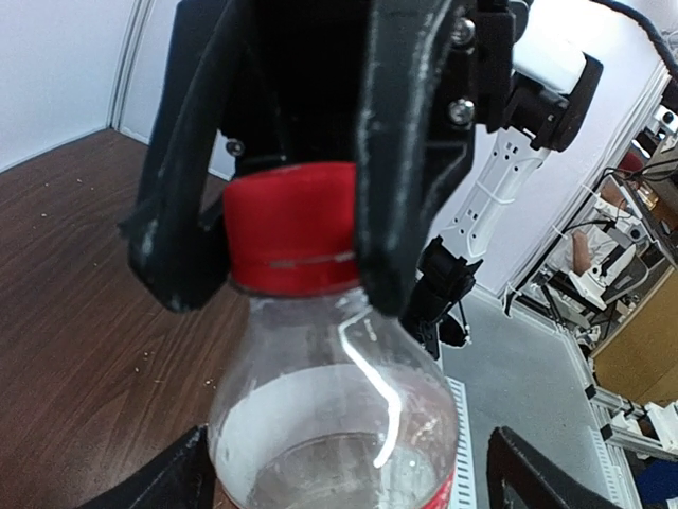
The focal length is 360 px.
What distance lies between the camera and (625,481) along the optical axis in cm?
45.2

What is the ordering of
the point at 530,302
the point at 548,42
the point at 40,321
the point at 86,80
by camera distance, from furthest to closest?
the point at 530,302
the point at 86,80
the point at 40,321
the point at 548,42

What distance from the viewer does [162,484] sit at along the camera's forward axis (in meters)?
0.062

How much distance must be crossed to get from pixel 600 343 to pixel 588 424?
2.649 meters

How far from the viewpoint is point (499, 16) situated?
0.076 m

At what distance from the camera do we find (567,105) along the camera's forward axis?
32.1 centimetres

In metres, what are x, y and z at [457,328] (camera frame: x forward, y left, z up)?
(0.609, -0.194, -0.111)

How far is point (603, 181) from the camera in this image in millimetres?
585

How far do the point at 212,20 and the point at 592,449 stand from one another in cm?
75.9

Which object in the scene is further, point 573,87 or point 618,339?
point 618,339

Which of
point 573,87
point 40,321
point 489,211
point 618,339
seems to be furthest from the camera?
point 618,339

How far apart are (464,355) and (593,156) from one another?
0.487 meters

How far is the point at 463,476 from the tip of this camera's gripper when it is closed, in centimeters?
36.4

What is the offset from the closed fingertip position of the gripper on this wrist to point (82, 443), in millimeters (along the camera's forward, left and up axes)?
(127, 229, -99)

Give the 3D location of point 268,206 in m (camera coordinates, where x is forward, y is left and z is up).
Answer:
(0.053, 0.012, 0.009)

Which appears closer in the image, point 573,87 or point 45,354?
point 45,354

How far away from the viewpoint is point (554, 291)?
1120 millimetres

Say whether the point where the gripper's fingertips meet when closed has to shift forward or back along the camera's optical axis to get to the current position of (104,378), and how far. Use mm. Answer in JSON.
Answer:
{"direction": "forward", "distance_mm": 184}

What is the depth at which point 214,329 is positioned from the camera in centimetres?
39.0

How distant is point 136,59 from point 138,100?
9.5 centimetres

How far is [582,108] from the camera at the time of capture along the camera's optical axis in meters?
0.318

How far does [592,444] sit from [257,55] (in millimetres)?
755

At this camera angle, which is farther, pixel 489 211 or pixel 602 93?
pixel 602 93

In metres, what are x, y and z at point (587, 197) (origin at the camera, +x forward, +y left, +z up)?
(0.620, -0.498, 0.141)

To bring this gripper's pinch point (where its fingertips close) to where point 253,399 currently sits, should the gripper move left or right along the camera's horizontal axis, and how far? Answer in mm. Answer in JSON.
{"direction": "left", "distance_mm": 18}

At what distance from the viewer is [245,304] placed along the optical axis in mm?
444

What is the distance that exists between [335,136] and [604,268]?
1390 mm
